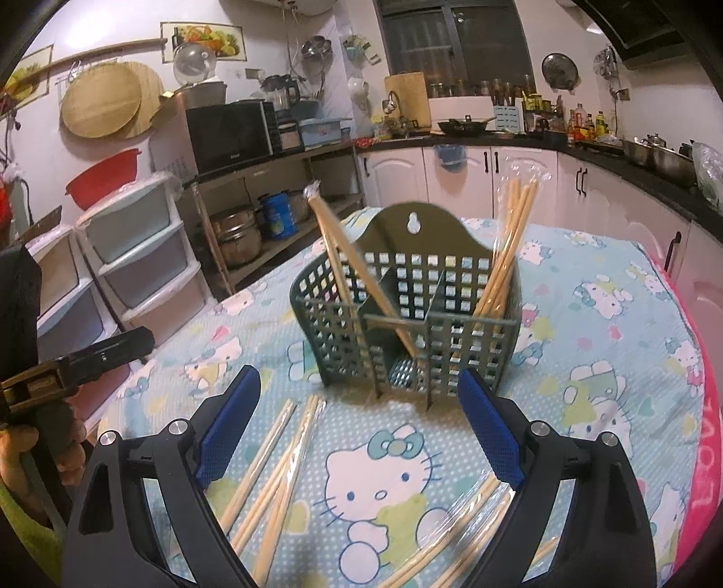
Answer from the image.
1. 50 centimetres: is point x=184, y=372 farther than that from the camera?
No
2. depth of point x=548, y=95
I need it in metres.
1.219 metres
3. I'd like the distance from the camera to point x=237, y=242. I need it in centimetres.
92.9 centimetres
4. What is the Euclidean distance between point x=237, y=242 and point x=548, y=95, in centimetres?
220.4 centimetres
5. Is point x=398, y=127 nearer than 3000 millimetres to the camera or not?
Yes
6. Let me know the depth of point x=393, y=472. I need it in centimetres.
18.7 centimetres
